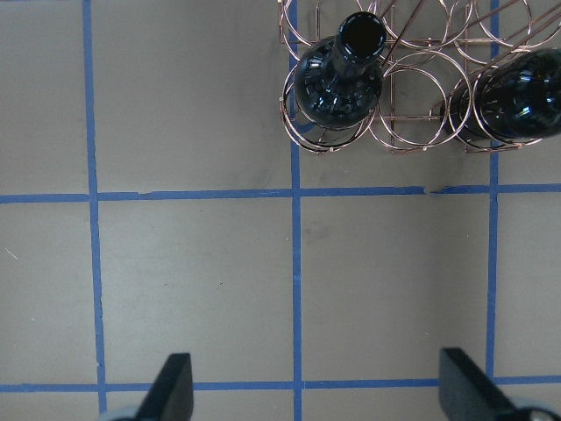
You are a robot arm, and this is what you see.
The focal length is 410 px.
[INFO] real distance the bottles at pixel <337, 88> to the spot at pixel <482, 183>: 279 mm
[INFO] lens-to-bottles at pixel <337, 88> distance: 298 mm
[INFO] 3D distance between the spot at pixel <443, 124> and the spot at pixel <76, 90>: 420 mm
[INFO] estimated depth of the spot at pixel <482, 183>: 485 mm
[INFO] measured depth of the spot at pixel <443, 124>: 427 mm
